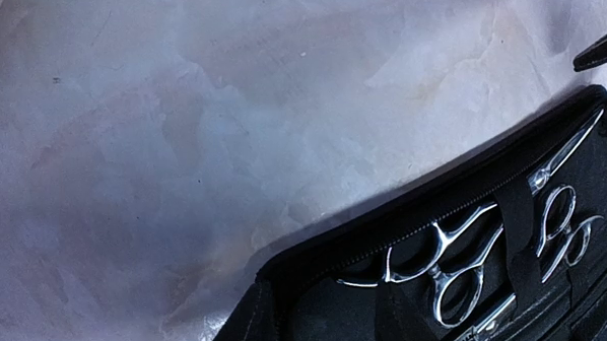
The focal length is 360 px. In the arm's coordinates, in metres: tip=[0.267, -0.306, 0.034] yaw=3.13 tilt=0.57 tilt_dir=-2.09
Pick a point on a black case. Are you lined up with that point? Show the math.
Black case: at (581, 317)
Where the gripper would land: (304, 272)
Error right in the picture ≈ 0.168 m
Error up in the picture ≈ -0.071 m
Picture right, in the arm's axes = (cos(yaw), sin(yaw)) = (cos(3.13), sin(3.13)) = (-1.000, 0.012)
Picture up, in the arm's axes = (-sin(yaw), cos(yaw)) = (-0.012, -1.000)
Move = error right · picture right + error up · picture up = 0.168 · (-1.000, 0.012) + (-0.071) · (-0.012, -1.000) = (-0.167, 0.073) m
Target = tip + move = (0.267, -0.306) + (-0.167, 0.073) = (0.100, -0.233) m
Distance to move = √((-0.167)² + 0.073²) = 0.182 m
Lined up (within 0.02 m)? 0.182 ≥ 0.02, so no
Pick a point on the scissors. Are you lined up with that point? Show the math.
Scissors: at (538, 178)
Where the gripper would land: (304, 272)
Error right in the picture ≈ 0.104 m
Error up in the picture ≈ 0.024 m
Picture right, in the arm's axes = (cos(yaw), sin(yaw)) = (cos(3.13), sin(3.13)) = (-1.000, 0.012)
Picture up, in the arm's axes = (-sin(yaw), cos(yaw)) = (-0.012, -1.000)
Move = error right · picture right + error up · picture up = 0.104 · (-1.000, 0.012) + 0.024 · (-0.012, -1.000) = (-0.104, -0.023) m
Target = tip + move = (0.267, -0.306) + (-0.104, -0.023) = (0.163, -0.329) m
Distance to move = √((-0.104)² + (-0.023)²) = 0.107 m
Lined up (within 0.02 m)? 0.107 ≥ 0.02, so no
